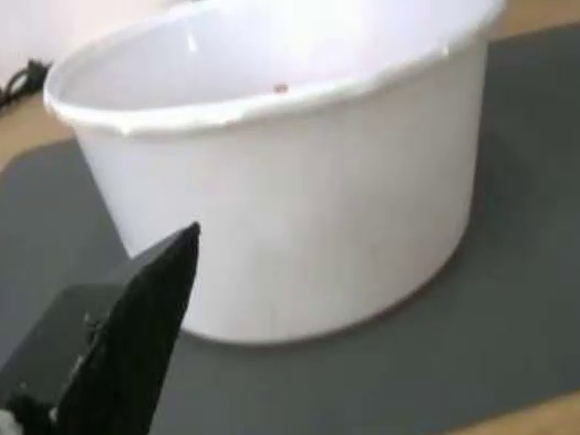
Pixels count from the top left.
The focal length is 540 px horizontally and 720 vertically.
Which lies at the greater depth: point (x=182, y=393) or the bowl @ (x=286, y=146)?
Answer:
point (x=182, y=393)
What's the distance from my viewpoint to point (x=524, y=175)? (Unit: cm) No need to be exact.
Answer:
31
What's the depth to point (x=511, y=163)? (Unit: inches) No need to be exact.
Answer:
13
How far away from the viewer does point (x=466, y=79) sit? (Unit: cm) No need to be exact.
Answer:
22
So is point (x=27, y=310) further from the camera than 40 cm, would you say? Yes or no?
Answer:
No.
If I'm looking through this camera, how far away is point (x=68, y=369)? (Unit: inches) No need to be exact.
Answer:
3
